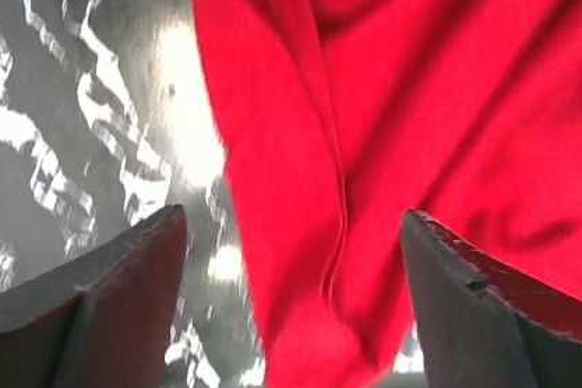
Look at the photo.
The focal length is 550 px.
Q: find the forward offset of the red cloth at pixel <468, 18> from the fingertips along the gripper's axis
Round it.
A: around 12cm
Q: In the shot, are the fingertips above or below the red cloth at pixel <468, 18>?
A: below
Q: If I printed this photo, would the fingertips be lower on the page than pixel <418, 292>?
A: no
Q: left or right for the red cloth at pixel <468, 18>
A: right
